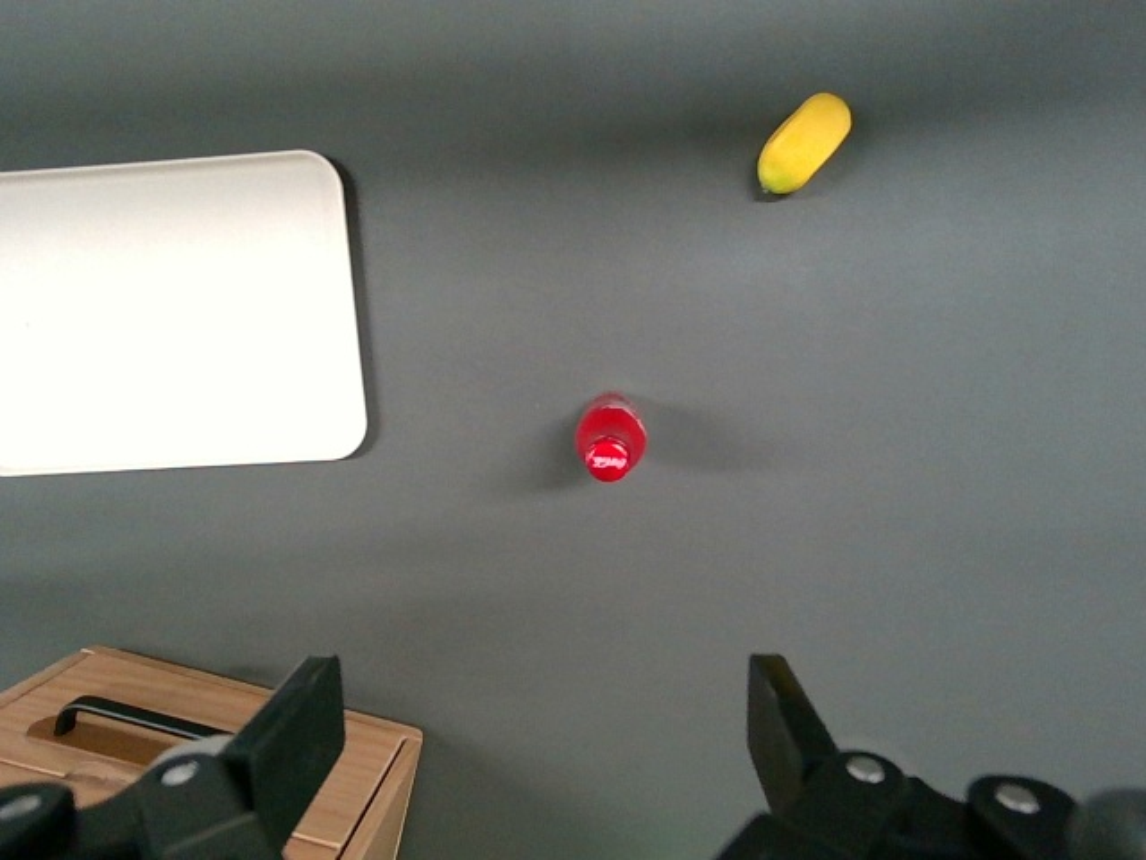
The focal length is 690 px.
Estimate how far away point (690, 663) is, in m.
0.639
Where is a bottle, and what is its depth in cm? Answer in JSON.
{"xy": [611, 438], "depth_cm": 43.6}
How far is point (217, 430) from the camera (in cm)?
62.2
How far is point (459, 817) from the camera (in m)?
0.672
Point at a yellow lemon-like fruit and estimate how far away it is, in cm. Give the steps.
Pixel: (813, 133)
Opposite edges: (781, 124), (822, 162)
Size in the image = sqrt((822 - 781)**2 + (162 - 124)**2) = 56 px
Physical size ~ 4.3 cm
Distance from the camera = focal length * physical size / size in the image = 690 * 4.3 / 56 = 53.0 cm
